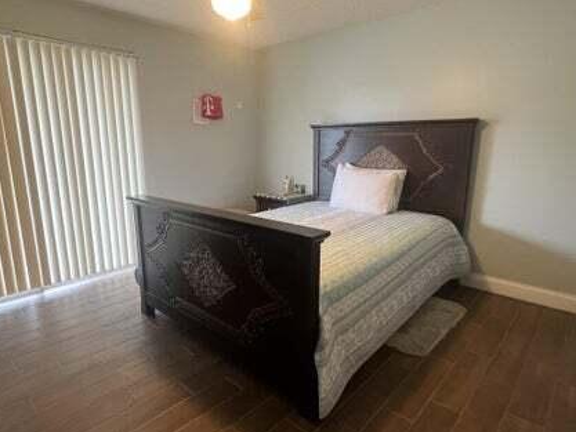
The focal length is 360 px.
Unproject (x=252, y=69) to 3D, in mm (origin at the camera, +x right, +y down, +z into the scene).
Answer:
(-420, -1677, 4088)

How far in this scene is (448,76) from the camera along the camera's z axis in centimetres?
289

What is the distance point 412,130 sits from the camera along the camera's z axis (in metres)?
3.04

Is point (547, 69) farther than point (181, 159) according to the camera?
No

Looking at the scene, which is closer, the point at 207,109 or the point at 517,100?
the point at 517,100

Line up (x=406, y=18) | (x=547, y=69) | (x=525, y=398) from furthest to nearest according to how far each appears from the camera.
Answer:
(x=406, y=18) → (x=547, y=69) → (x=525, y=398)

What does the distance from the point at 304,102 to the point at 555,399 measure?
3.15 meters

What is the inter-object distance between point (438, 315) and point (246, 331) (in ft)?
4.89

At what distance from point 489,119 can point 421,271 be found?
1329mm

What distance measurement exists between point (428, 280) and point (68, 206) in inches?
113

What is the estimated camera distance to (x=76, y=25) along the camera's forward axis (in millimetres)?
2721

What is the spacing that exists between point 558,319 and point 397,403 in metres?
1.55

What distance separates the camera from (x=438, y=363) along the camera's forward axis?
204 cm

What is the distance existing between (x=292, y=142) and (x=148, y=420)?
305 centimetres

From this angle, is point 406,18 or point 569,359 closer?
point 569,359

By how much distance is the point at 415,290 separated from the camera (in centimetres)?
225

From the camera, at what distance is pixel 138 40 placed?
10.1 ft

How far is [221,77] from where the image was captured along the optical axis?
149 inches

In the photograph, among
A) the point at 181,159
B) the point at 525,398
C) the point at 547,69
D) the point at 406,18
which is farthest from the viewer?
the point at 181,159

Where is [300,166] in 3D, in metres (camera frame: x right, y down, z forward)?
(0.13, -0.55, 3.99)

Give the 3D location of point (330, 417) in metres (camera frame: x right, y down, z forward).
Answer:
(0.20, 0.94, 1.65)

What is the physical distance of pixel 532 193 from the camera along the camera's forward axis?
8.69 ft

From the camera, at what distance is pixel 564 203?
8.33 ft
